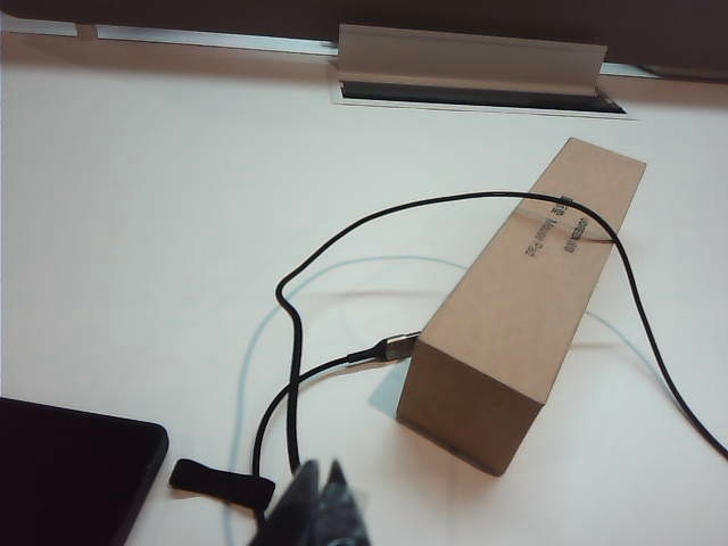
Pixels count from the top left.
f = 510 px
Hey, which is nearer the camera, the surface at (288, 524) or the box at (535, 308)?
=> The surface at (288, 524)
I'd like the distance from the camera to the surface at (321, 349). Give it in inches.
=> 12.9in
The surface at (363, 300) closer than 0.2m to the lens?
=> Nope
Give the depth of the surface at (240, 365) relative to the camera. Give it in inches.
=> 12.3in
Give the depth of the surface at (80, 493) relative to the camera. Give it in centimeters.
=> 23.6cm
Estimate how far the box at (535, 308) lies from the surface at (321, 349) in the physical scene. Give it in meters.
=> 0.134m
